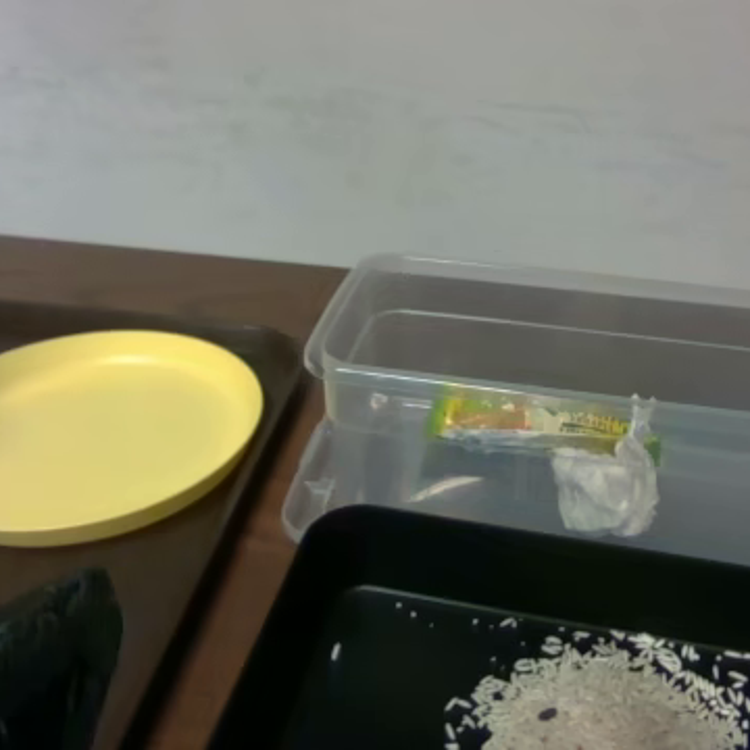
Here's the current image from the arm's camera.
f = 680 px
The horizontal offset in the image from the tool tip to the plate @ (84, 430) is 20.0 centimeters left.
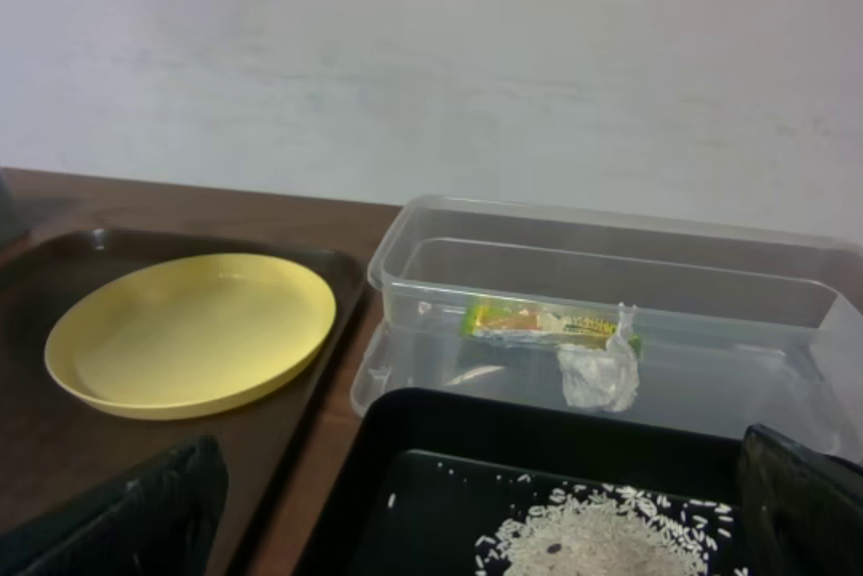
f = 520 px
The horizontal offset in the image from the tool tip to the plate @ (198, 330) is 20.0 centimeters left.
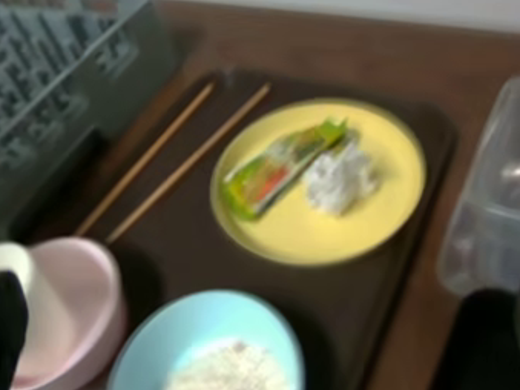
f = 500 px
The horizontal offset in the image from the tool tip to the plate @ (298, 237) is 2.9 centimeters right.
